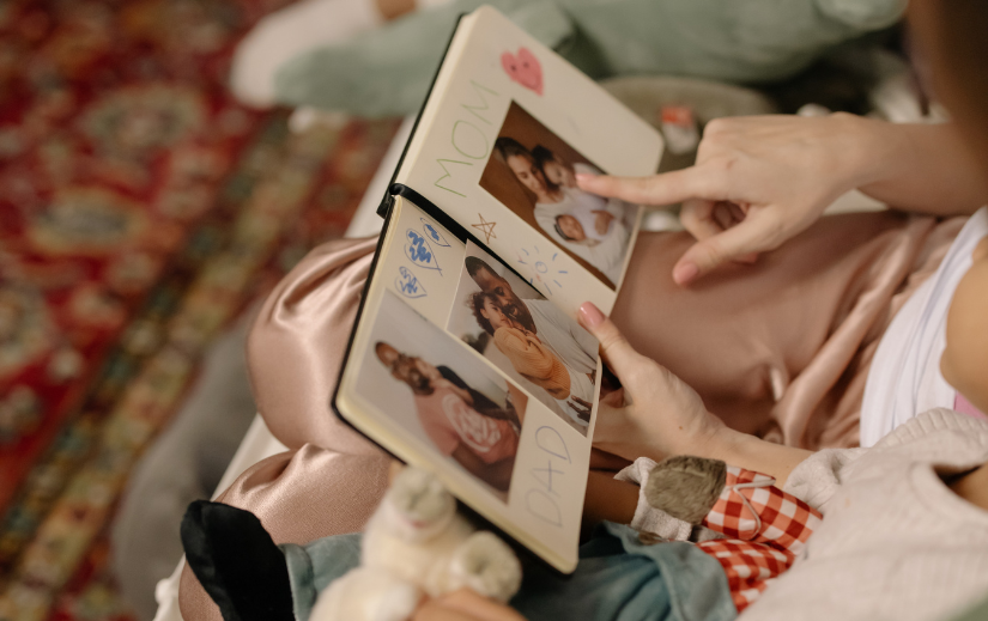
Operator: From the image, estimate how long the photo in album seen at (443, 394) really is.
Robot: End to end, the photo in album seen at (443, 394) spans about 11.0 cm.
